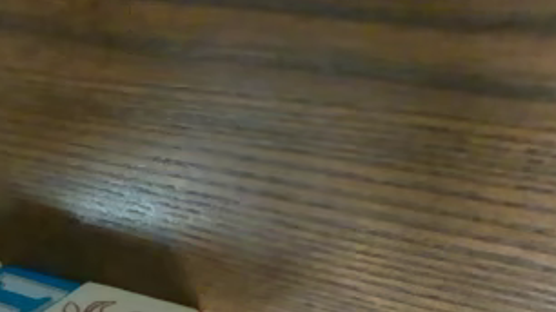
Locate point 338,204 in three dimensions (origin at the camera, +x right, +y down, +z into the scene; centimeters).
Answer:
(1.0, 0.9, 10.3)

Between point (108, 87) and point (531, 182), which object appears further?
point (108, 87)

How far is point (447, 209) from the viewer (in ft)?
0.314

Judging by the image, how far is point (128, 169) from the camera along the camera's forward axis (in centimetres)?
12.2

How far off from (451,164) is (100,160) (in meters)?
0.071

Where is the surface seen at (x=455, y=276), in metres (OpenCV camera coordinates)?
(0.029, 0.020, 0.098)

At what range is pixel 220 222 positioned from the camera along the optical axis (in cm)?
11.5

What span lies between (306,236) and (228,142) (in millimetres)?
23

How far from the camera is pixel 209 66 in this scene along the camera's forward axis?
0.351 ft

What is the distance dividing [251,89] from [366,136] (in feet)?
0.071

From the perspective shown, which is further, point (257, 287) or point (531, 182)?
point (257, 287)

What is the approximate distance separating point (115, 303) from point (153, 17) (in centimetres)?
6.1

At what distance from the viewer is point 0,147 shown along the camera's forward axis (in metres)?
0.137

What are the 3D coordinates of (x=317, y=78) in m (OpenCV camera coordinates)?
(0.006, -0.013, 0.099)

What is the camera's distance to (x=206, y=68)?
4.23 inches

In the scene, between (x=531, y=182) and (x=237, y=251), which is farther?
(x=237, y=251)

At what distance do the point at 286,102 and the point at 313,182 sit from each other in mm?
15

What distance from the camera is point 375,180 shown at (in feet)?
0.327

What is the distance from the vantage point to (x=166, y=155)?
116 millimetres

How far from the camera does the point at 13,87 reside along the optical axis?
0.129 metres

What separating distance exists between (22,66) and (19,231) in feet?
0.139
